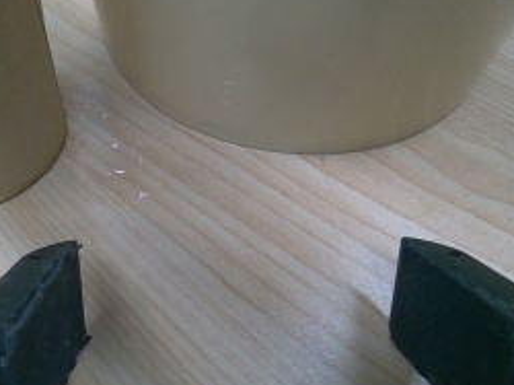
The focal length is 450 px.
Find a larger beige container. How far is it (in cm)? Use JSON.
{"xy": [307, 68], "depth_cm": 10.4}
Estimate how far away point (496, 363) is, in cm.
6.4
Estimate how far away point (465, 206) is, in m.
0.12
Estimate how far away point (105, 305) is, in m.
0.11
